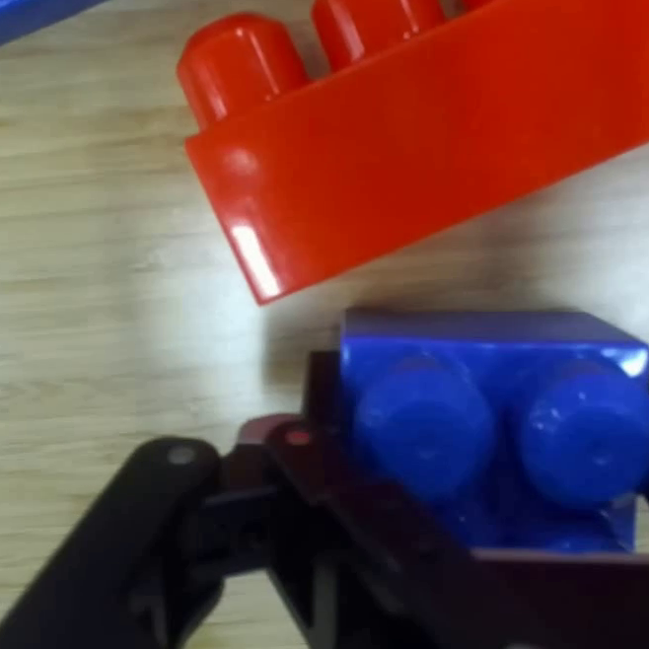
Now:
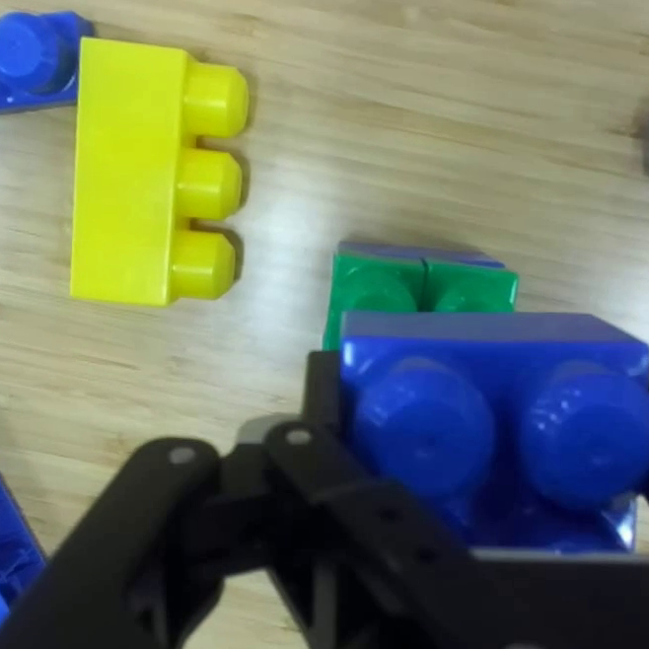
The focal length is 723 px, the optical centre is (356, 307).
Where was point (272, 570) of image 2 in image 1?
on the gripper
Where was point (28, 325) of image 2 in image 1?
out of view
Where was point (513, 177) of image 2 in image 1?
out of view
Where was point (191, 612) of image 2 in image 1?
on the gripper
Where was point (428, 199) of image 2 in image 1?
out of view
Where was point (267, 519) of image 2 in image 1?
on the gripper
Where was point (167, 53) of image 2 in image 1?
out of view
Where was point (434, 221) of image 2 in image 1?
out of view
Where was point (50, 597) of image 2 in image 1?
on the gripper
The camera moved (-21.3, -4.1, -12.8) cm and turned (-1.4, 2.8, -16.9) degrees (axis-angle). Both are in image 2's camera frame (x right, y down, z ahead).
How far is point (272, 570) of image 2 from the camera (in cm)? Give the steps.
Same point in image 1: it moves with the camera, so can't triangulate
Estimated depth ≈ 12.0 cm
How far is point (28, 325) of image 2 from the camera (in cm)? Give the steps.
Same point in image 1: out of view, so can't triangulate
Estimated depth ≈ 31.7 cm
